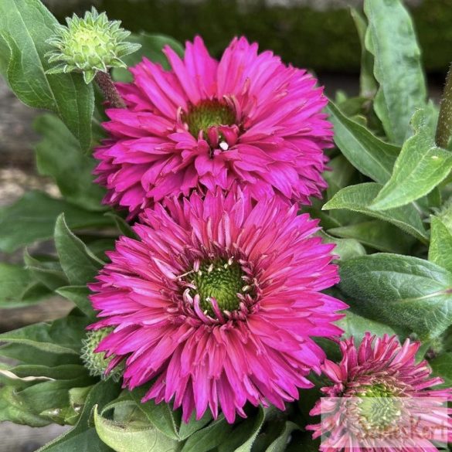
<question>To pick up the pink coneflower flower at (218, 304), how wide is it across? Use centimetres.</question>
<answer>7.7 cm.</answer>
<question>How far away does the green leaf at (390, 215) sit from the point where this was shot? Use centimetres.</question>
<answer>32.1 cm.</answer>
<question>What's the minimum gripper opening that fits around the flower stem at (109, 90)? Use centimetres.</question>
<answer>0.5 cm.</answer>
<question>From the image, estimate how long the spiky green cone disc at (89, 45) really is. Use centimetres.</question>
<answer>3.1 cm.</answer>
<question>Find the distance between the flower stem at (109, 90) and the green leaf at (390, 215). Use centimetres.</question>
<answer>10.7 cm.</answer>
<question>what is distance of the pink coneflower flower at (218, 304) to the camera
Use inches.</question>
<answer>12.0 in.</answer>
